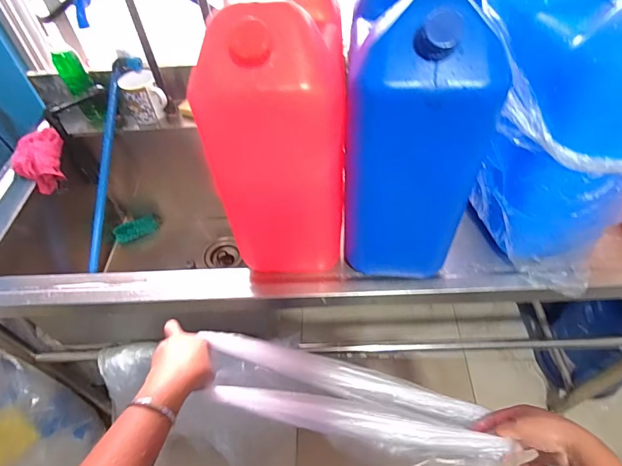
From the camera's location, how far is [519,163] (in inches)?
21.61

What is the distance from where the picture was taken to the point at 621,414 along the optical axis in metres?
1.326

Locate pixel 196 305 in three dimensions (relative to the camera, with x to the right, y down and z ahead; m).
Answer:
(-0.261, 0.161, 0.888)

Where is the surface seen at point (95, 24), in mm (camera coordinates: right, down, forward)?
(-559, -542, 964)

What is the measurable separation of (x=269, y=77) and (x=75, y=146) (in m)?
0.851

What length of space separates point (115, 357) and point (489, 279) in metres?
0.813

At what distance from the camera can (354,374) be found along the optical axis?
56.6 cm

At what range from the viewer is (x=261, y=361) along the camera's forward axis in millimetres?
580

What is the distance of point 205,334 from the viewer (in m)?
0.555

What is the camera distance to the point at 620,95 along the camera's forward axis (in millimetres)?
420

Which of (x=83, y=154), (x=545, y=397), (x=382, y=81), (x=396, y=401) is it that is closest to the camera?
(x=382, y=81)

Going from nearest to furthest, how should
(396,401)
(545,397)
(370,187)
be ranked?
(370,187), (396,401), (545,397)

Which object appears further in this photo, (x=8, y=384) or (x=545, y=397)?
(x=545, y=397)

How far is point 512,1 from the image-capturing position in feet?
1.704

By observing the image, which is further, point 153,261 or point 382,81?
point 153,261

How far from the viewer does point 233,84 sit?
0.393m

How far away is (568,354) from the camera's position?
126.7cm

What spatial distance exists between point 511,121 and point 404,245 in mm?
223

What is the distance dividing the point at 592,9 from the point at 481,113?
10.17 inches

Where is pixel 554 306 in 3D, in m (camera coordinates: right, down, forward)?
(0.859, 0.255, 1.417)

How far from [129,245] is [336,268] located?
0.807 meters

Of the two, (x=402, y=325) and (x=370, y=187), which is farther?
(x=402, y=325)

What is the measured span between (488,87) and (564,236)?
11.73 inches
